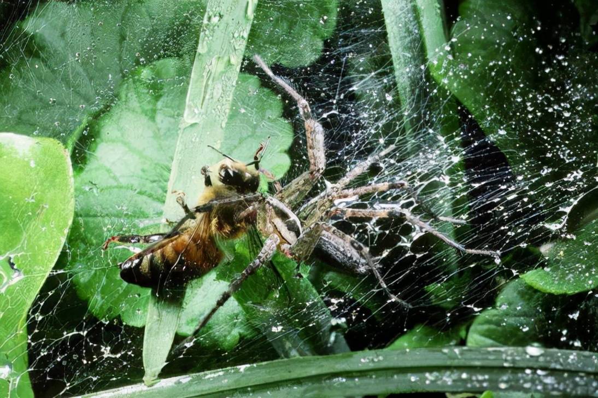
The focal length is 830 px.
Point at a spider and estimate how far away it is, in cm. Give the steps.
Location: (268, 216)
Edges: (104, 246), (453, 220)
Span in pixels = sqrt((453 - 104)^2 + (246 - 220)^2) = 350 px
Actual span: about 2.9 cm
Distance from the camera = focal length * actual span / span in pixels = 830 * 2.9 / 350 = 6.9 cm
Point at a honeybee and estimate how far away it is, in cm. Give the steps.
Location: (198, 227)
Edges: (135, 284), (265, 147)
Span in pixels = sqrt((265 - 135)^2 + (284 - 147)^2) = 189 px
Actual span: about 1.5 cm
Distance from the camera = focal length * actual span / span in pixels = 830 * 1.5 / 189 = 6.6 cm
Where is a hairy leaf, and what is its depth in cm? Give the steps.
Location: (145, 176)
Edges: (78, 291), (241, 76)
Span in pixels = sqrt((241 - 78)^2 + (291 - 76)^2) = 270 px
Actual span: about 2.3 cm
Distance from the camera = focal length * actual span / span in pixels = 830 * 2.3 / 270 = 7.1 cm
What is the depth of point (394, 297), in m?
0.07
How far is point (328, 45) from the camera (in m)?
0.07
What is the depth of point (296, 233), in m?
0.07
